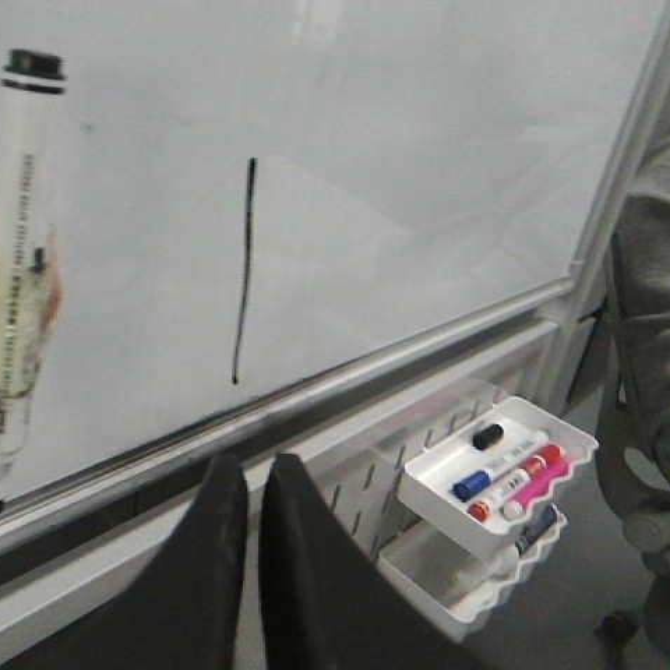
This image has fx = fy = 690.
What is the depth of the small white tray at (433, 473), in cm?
59.0
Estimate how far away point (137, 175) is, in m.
0.230
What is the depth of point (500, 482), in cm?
54.8
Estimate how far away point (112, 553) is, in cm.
29.8
